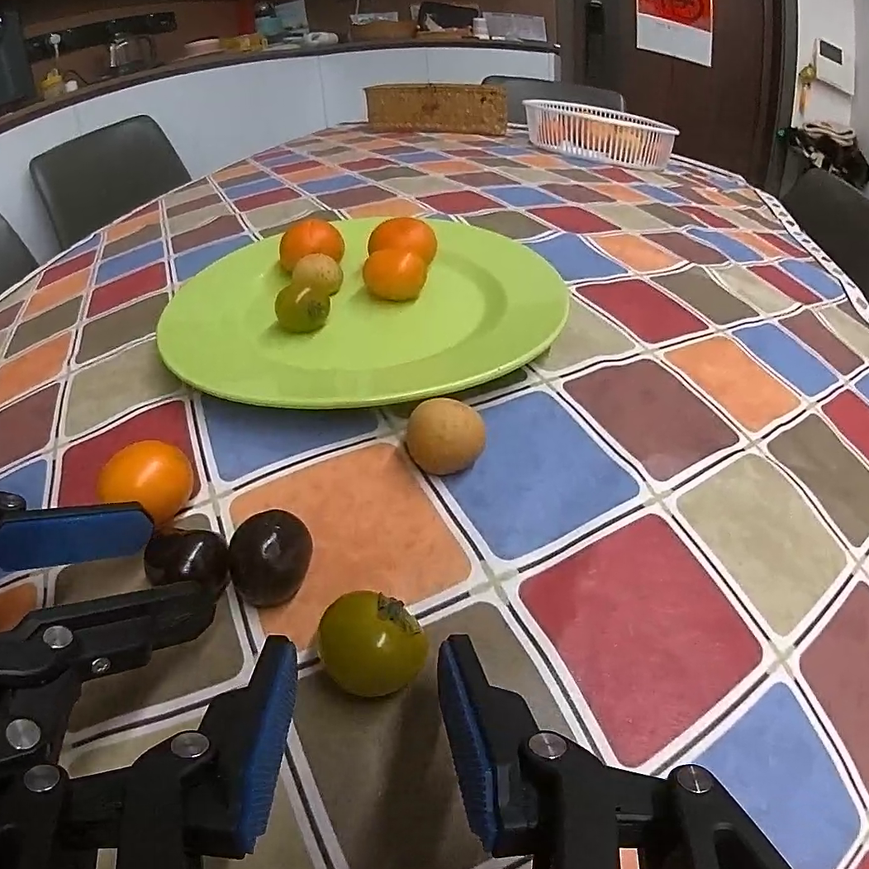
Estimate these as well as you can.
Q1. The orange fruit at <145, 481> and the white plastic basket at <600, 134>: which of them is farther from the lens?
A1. the white plastic basket

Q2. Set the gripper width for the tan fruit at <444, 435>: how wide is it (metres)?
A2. 0.027 metres

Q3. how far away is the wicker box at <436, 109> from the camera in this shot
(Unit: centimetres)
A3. 66.8 centimetres

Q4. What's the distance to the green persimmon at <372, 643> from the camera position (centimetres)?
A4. 11.8 centimetres

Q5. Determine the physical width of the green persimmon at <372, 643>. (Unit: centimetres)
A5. 2.6 centimetres

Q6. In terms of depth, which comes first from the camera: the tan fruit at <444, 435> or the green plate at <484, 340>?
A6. the tan fruit

